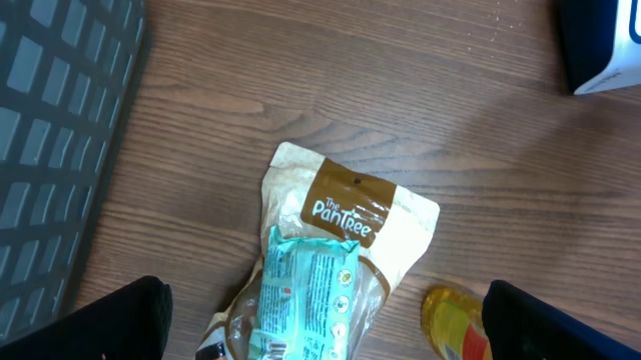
The yellow bottle at (451,321) and the snack bag at (328,201): which one is farther from the gripper's fingertips?
(A) the snack bag (B) the yellow bottle
Answer: B
On the screen, to get to the snack bag at (328,201), which vertical direction does the mint-green packet at (301,330) need to take?
(A) down (B) up
Answer: B
So, is the mint-green packet at (301,330) currently right of my fingers?
(A) Yes (B) No
Answer: B
